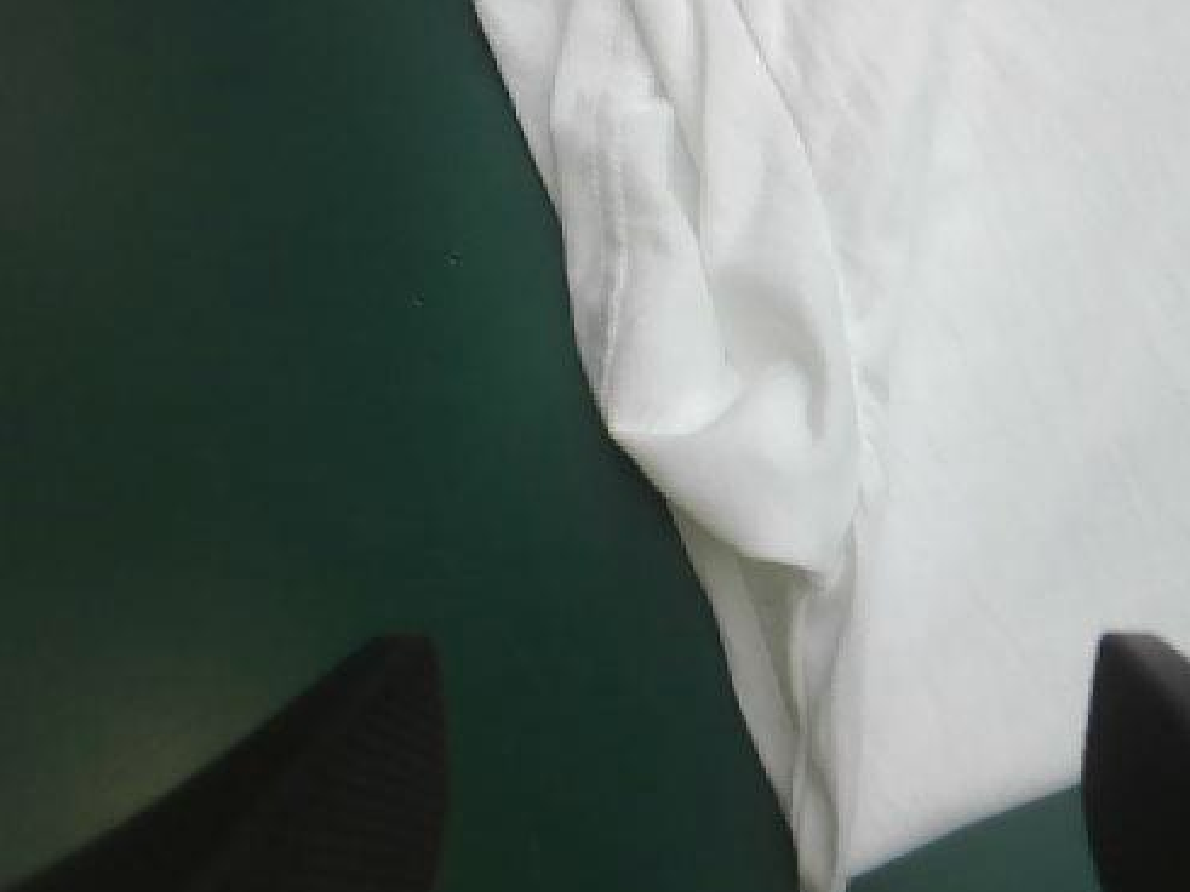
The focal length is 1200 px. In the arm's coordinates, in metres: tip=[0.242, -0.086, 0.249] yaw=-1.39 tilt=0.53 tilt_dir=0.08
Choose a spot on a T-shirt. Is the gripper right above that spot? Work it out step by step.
T-shirt: at (1055, 250)
Where the gripper would land: (730, 653)
Error right in the picture ≈ 0.086 m
Error up in the picture ≈ 0.100 m
Picture right, in the arm's axes = (cos(yaw), sin(yaw)) = (cos(-1.39), sin(-1.39)) = (0.180, -0.984)
Picture up, in the arm's axes = (-sin(yaw), cos(yaw)) = (0.984, 0.180)
Move = error right × picture right + error up × picture up = 0.086 × (0.180, -0.984) + 0.100 × (0.984, 0.180) = (0.114, -0.067) m
Goal = tip + move = (0.242, -0.086) + (0.114, -0.067) = (0.356, -0.153) m
Length of the move = √(0.114² + (-0.067)²) = 0.132 m
Lined up (within 0.02 m)? 0.132 ≥ 0.02, so no
